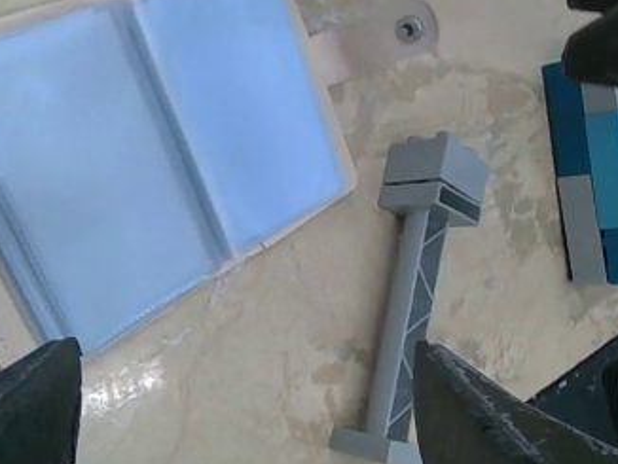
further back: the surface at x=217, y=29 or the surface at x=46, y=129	the surface at x=217, y=29
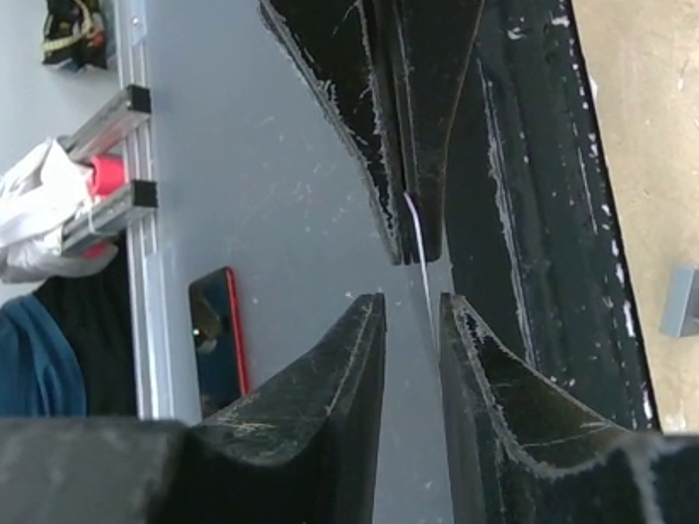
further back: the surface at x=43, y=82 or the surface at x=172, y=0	the surface at x=43, y=82
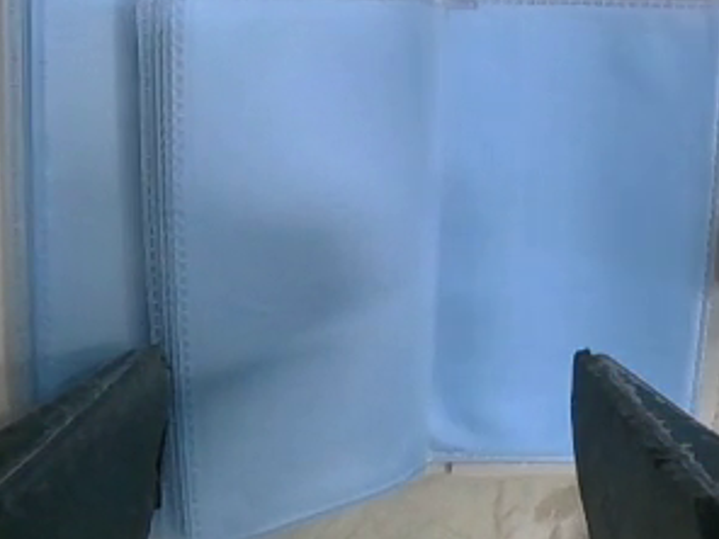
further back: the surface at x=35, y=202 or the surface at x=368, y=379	the surface at x=368, y=379
